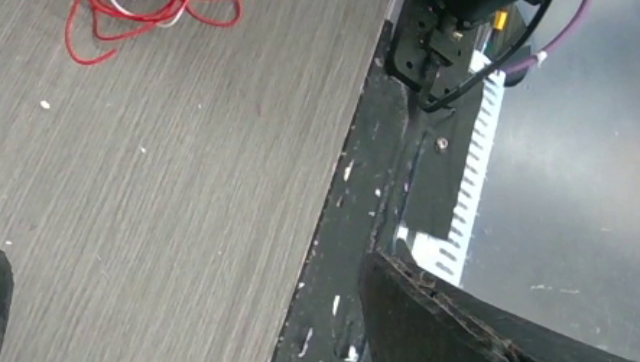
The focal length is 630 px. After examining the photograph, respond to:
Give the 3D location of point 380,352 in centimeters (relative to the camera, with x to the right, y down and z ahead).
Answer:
(1.2, 3.7, 13.7)

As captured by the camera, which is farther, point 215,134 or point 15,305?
point 215,134

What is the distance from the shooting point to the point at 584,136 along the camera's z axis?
61.4 centimetres

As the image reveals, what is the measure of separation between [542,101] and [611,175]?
0.10 meters

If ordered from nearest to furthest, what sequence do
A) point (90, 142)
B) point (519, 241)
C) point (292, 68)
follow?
point (90, 142) < point (292, 68) < point (519, 241)

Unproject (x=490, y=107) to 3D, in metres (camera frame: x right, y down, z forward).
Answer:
(0.136, -0.061, 0.548)

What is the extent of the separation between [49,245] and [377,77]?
273 mm

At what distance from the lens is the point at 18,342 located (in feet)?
0.98

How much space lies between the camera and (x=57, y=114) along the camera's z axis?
33.5 centimetres

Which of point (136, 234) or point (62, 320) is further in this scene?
point (136, 234)

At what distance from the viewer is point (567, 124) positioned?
1.978 ft

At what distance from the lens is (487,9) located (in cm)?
50.8

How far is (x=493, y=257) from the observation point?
0.51m

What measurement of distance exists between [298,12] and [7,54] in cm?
20.8

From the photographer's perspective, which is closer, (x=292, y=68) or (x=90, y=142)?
(x=90, y=142)

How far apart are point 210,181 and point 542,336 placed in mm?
303

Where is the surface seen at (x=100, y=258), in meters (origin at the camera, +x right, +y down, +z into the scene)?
(-0.123, 0.044, 0.334)

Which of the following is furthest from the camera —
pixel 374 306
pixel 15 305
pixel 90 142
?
pixel 90 142

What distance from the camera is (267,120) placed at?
41.8cm

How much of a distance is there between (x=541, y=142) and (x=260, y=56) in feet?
0.91

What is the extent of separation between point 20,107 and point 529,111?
1.395 feet

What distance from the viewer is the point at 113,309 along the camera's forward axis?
0.33 m

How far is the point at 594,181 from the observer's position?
609mm
